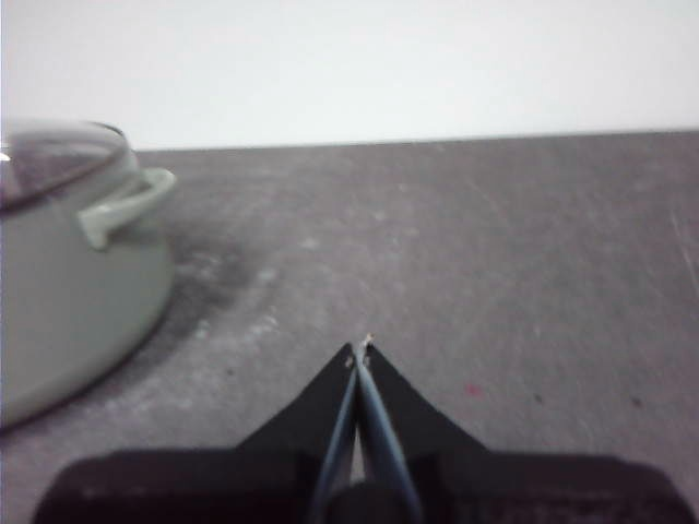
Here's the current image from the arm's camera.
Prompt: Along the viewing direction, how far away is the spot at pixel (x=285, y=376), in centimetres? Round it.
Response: 32

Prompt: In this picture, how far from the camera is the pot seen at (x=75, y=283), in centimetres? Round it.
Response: 28

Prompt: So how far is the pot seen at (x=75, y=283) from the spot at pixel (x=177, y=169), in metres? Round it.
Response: 0.49

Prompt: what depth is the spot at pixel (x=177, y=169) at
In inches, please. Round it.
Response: 29

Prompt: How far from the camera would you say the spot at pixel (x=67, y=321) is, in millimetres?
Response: 284

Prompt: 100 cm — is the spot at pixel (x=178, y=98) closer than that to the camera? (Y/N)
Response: Y

